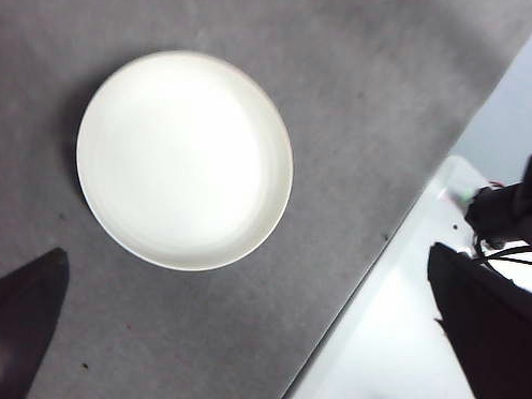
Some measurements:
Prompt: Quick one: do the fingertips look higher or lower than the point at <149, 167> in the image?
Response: Lower

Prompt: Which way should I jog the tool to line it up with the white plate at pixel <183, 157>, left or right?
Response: Left

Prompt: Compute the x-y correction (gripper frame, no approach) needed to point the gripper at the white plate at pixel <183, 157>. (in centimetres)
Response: 6.5 centimetres to the left and 10.7 centimetres down

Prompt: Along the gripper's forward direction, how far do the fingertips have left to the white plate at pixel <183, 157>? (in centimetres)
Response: 32.9 centimetres

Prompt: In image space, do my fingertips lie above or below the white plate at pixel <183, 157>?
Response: Below

